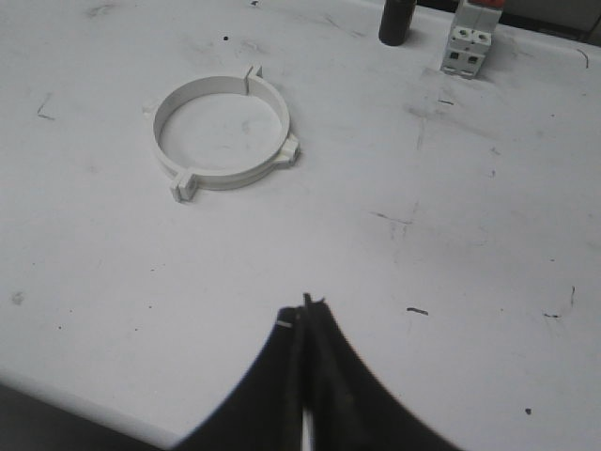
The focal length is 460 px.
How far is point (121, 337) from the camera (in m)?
0.326
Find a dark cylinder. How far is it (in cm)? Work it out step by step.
Location: (397, 14)
Edges: (382, 17), (409, 24)
Size in the image = sqrt((409 - 382)**2 + (24 - 17)**2) = 28 px
Physical size ~ 2.8 cm
Distance = focal length * physical size / size in the image = 460 * 2.8 / 28 = 46.0 cm
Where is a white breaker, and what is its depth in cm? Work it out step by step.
Location: (476, 16)
Edges: (451, 28), (491, 42)
Size in the image = sqrt((491 - 451)**2 + (42 - 28)**2) = 42 px
Physical size ~ 3.8 cm
Distance = focal length * physical size / size in the image = 460 * 3.8 / 42 = 41.6 cm
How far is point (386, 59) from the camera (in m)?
0.475
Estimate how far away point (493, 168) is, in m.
0.408
